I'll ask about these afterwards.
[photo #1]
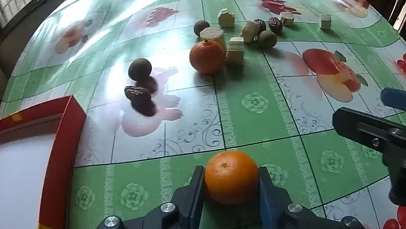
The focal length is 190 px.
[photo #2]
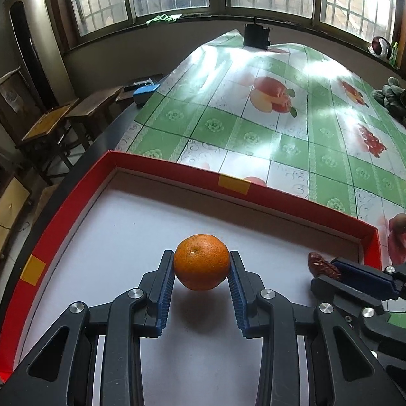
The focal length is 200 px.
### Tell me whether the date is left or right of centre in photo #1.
left

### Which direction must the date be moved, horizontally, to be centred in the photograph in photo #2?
left

